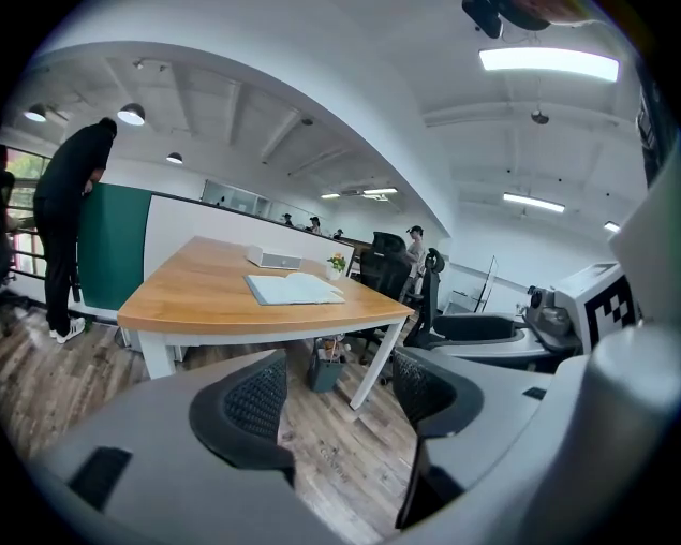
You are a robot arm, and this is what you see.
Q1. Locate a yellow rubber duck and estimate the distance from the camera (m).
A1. Not found.

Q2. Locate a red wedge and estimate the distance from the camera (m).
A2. Can't see any red wedge.

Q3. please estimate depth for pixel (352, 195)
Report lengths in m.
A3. 5.40 metres.

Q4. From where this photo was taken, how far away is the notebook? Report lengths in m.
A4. 0.54 metres.

